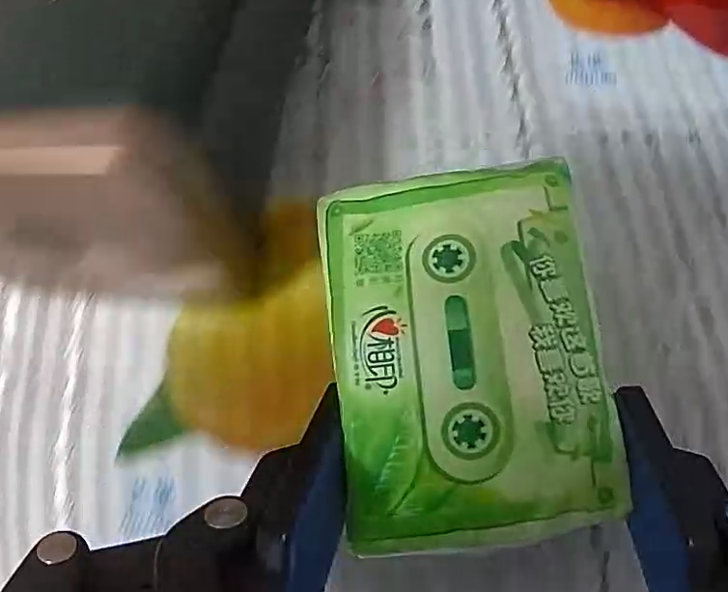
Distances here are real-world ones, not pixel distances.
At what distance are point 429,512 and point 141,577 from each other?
0.160 ft

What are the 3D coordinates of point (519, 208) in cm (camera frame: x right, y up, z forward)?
(3.0, 1.7, 10.9)

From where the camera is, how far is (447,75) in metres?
0.164

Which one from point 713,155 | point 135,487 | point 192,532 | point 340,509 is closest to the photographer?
point 192,532

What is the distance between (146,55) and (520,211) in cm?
7.5

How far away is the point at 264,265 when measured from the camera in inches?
5.75

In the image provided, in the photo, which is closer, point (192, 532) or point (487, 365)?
point (192, 532)

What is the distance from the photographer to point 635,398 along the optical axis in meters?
0.100

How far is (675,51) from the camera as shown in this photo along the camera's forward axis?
0.164 m

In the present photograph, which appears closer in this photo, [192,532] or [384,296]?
[192,532]

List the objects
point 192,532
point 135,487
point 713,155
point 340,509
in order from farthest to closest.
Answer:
point 713,155, point 135,487, point 340,509, point 192,532

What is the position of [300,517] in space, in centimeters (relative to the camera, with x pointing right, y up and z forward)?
(-1.0, -3.2, 8.4)

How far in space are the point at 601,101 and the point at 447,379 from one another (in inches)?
4.17

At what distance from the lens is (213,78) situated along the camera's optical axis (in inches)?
3.97

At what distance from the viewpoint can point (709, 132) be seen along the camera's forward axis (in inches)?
6.00

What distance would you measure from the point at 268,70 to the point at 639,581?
0.145 metres

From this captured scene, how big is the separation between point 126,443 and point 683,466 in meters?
0.118

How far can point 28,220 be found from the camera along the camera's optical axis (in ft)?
0.346

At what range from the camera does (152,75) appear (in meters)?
0.091

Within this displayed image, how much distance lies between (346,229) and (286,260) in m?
0.034

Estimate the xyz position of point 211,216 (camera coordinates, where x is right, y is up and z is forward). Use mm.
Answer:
(-29, 14, 108)

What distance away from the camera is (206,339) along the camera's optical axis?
5.52 inches

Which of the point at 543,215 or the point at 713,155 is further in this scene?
the point at 713,155
